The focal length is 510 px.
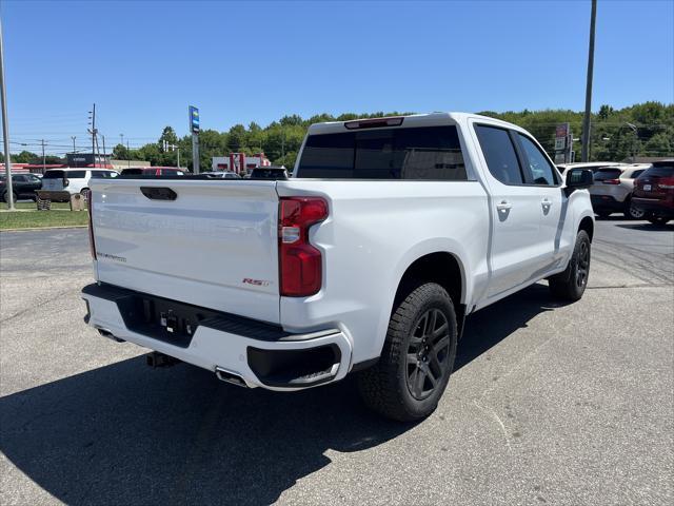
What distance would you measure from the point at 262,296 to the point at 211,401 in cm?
150

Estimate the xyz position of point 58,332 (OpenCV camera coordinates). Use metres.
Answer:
(-2.78, 0.79, 5.13)

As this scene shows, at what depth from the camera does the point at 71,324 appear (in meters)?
5.41

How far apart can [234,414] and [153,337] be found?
0.84m

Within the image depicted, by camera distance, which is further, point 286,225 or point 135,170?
point 135,170

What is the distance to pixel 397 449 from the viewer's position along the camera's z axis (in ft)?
9.82

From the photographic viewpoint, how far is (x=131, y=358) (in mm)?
4465

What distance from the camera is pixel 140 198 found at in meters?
3.09

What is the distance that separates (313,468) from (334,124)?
2961 millimetres

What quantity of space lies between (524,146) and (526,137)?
0.15 meters

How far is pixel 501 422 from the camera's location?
3297mm

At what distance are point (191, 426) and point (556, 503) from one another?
7.02 feet

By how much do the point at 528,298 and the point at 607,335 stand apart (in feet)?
4.95

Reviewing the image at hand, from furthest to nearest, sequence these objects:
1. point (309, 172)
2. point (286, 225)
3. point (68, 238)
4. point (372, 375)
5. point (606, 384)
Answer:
point (68, 238), point (309, 172), point (606, 384), point (372, 375), point (286, 225)

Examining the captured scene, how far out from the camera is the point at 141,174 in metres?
3.45

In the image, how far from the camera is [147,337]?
9.73ft

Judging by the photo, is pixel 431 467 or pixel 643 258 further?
pixel 643 258

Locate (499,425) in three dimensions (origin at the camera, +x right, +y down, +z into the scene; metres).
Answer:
(1.03, 1.09, 3.26)

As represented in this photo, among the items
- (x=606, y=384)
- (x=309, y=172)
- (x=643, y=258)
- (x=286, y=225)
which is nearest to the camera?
(x=286, y=225)

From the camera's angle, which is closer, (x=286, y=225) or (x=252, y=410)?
(x=286, y=225)

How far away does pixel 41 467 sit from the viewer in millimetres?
2830

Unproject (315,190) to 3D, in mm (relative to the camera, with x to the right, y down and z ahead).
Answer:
(-100, -291, 2393)

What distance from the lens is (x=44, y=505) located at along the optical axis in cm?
250
